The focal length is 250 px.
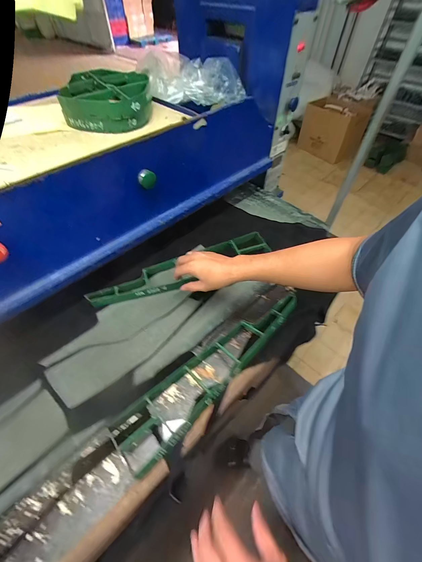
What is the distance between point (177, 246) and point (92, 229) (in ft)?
0.945

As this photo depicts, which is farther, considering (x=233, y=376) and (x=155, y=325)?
(x=155, y=325)

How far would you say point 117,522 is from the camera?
1.294ft

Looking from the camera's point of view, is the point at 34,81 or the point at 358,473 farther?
the point at 34,81

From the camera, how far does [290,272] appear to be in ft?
1.532

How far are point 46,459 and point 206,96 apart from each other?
0.919m

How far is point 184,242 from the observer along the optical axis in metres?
0.796

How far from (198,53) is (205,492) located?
1621 mm

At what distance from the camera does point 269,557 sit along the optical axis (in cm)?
30.2

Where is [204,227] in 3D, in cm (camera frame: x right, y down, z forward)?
(-2.1, -16.2, 75.5)

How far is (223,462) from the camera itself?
1.120 metres

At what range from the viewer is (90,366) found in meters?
0.541

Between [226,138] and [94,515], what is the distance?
94.3cm

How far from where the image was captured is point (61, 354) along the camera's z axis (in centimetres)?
54.8

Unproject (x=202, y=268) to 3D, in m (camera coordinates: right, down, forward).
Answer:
(-0.018, -0.025, 0.515)

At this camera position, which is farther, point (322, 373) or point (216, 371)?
point (322, 373)

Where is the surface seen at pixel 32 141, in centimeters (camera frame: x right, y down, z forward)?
(-37.8, -29.6, 53.0)

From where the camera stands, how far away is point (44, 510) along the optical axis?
1.365 feet

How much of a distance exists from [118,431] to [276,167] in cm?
92.7

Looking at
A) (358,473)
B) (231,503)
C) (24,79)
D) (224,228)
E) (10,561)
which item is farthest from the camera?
(24,79)

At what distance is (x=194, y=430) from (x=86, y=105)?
26.76 inches

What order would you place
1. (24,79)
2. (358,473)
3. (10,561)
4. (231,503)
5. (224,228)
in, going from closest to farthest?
(358,473), (10,561), (224,228), (231,503), (24,79)

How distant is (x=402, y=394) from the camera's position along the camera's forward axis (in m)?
0.182
